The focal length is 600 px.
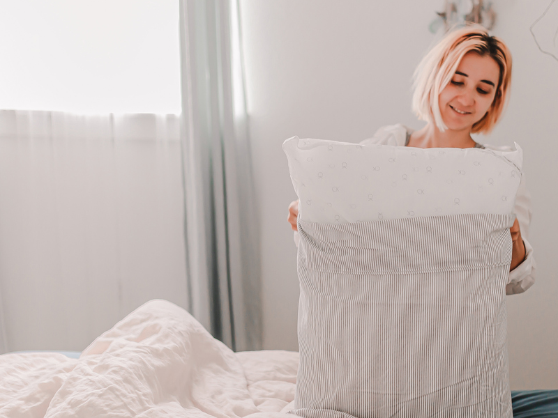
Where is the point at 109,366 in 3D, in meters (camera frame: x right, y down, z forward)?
(-0.31, 0.29, 1.13)

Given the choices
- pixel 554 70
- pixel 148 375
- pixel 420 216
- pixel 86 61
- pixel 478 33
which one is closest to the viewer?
pixel 420 216

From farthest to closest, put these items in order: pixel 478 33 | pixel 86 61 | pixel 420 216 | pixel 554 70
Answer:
pixel 86 61 → pixel 554 70 → pixel 478 33 → pixel 420 216

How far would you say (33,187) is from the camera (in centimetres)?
252

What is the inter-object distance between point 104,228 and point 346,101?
110cm

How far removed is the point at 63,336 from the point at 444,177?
2.09 m

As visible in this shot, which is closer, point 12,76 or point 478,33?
point 478,33

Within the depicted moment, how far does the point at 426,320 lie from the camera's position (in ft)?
3.01

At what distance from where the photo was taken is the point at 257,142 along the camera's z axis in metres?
2.34

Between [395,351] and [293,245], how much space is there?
1461 mm

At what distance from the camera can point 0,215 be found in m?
2.56

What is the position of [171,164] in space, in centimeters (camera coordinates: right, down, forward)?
(-42, -17, 241)

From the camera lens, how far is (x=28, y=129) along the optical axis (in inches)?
97.7

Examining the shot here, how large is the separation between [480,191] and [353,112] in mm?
1286

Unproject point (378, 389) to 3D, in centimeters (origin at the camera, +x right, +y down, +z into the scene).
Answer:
(15, 28, 91)

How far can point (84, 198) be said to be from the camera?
8.18 ft

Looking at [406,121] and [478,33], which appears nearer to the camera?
[478,33]

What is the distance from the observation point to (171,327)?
51.7 inches

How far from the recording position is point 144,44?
2362 mm

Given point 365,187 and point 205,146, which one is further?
point 205,146

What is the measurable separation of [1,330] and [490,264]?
2193 millimetres

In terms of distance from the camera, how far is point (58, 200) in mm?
2510

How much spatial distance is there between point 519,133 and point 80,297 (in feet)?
6.05
